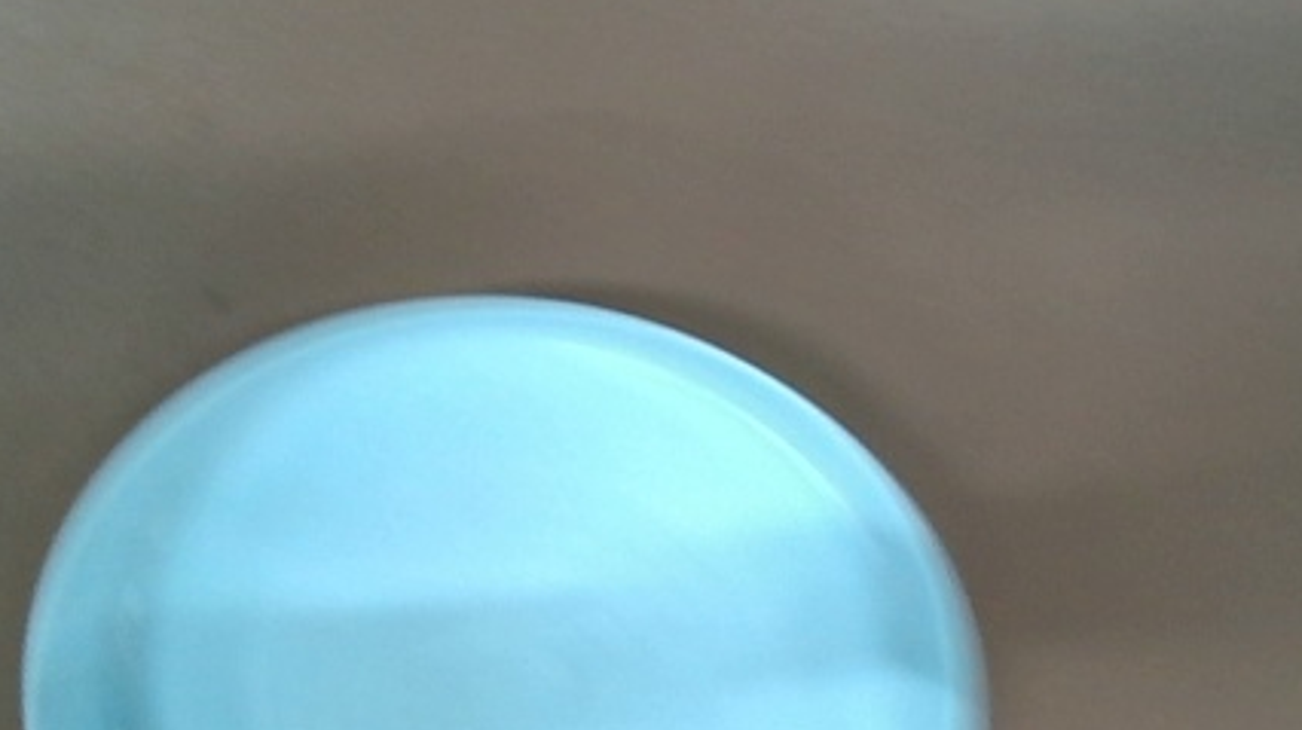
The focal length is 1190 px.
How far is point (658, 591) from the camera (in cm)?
23.9
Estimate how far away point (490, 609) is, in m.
0.237
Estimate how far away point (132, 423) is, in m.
0.224
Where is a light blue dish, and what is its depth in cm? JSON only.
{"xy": [511, 554], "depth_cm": 23.3}
